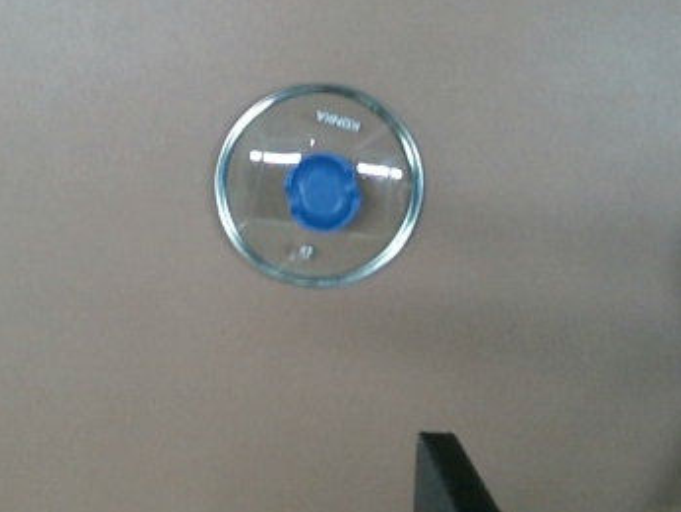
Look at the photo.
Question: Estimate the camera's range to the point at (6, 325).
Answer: 64.6 centimeters

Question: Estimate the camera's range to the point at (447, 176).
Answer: 65.6 centimeters

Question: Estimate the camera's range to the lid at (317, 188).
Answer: 59.0 centimeters

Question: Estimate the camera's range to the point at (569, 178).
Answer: 66.5 centimeters

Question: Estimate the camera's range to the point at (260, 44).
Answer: 61.9 centimeters

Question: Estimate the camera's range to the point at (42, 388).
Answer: 66.0 centimeters

